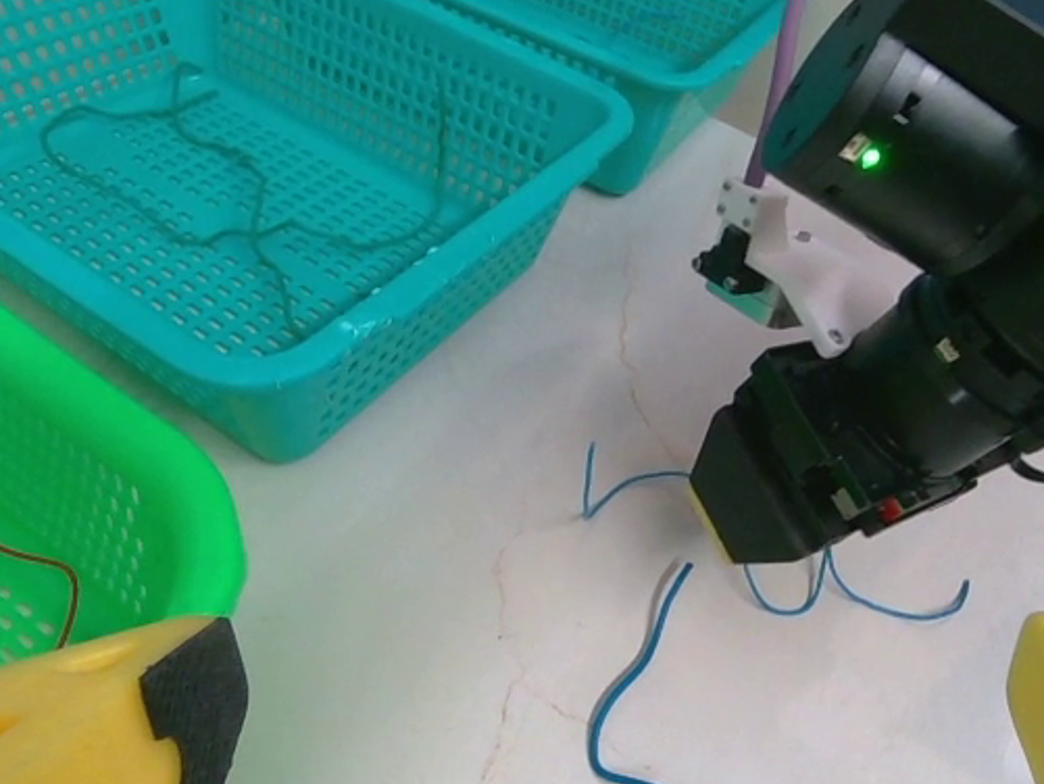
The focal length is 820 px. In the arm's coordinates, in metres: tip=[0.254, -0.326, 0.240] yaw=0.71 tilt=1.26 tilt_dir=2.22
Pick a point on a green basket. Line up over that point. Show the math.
Green basket: at (65, 472)
Where the gripper would land: below the picture
Gap right in the picture ≈ -0.159 m
Gap up in the picture ≈ 0.123 m
Picture right, in the arm's axes = (cos(yaw), sin(yaw)) = (cos(0.71), sin(0.71)) = (0.758, 0.652)
Picture up, in the arm's axes = (-sin(yaw), cos(yaw)) = (-0.652, 0.758)
Move = gap right × picture right + gap up × picture up = -0.159 × (0.758, 0.652) + 0.123 × (-0.652, 0.758) = (-0.201, -0.010) m
Goal = tip + move = (0.254, -0.326) + (-0.201, -0.010) = (0.053, -0.336) m
Length of the move = √((-0.201)² + (-0.010)²) = 0.201 m
Already lined up (within 0.02 m)? 0.201 ≥ 0.02, so no
